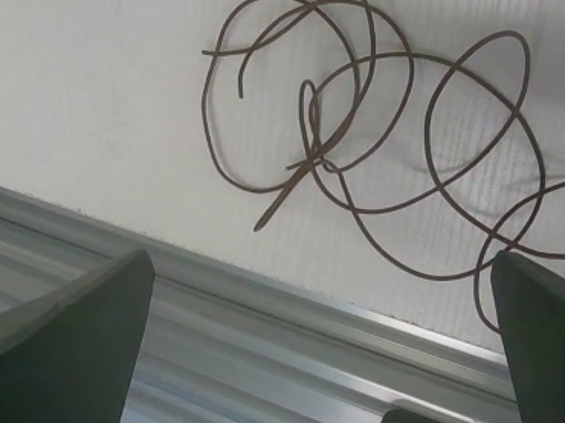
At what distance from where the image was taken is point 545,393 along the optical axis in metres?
0.112

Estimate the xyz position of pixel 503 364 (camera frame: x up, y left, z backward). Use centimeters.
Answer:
(-7.0, -10.2, -26.9)

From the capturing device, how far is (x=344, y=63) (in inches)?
9.80

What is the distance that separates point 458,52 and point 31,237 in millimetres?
282

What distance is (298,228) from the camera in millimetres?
288

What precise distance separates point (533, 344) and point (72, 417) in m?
0.090

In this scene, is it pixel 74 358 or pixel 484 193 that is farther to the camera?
pixel 484 193

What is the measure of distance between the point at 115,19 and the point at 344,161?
132 mm

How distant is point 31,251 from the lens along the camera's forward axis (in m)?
0.383

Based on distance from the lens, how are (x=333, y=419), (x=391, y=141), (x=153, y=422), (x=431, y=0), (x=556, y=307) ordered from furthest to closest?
1. (x=153, y=422)
2. (x=333, y=419)
3. (x=391, y=141)
4. (x=431, y=0)
5. (x=556, y=307)

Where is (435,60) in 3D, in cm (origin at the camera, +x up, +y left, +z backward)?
(6.0, -6.1, -23.0)

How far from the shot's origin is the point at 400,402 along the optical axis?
30.1cm

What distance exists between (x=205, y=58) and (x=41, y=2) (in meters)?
0.098

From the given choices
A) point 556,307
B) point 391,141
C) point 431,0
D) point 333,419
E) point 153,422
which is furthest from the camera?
point 153,422

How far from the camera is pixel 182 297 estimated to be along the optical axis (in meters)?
0.340

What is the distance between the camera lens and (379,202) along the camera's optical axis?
0.867ft

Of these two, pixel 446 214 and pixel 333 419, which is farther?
pixel 333 419

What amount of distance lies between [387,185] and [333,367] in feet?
0.353

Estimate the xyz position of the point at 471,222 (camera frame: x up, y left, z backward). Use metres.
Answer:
(-0.004, -0.080, -0.249)

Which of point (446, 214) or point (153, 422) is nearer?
point (446, 214)

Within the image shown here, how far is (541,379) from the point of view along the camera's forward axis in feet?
0.376

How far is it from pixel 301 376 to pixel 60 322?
23.5 centimetres

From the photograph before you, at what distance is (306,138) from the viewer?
268mm
